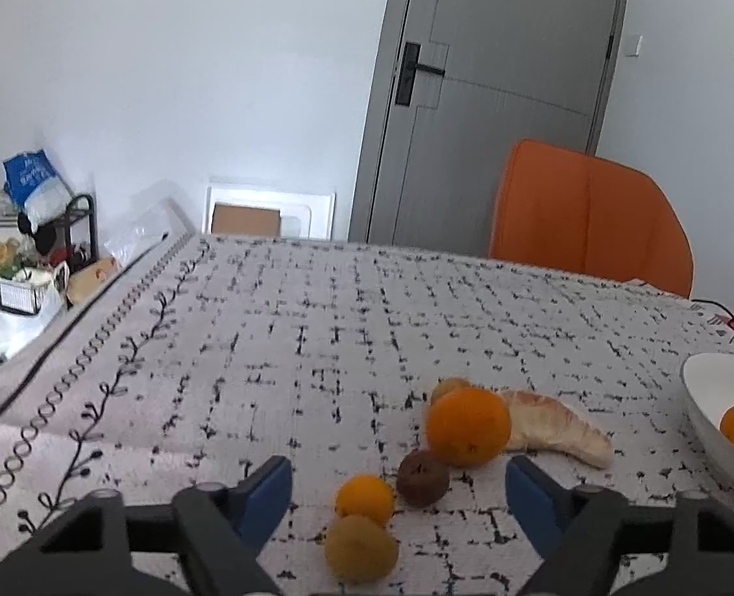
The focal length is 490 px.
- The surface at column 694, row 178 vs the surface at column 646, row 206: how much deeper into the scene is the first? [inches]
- 11.6 inches.
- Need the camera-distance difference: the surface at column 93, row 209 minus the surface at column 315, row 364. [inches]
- 52.2 inches.
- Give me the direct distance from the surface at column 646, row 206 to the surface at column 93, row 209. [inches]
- 70.4 inches.
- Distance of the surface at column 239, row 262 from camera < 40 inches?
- Yes.
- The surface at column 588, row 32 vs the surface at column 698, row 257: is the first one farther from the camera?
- Yes.
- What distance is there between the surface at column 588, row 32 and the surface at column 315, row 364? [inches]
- 72.0 inches.
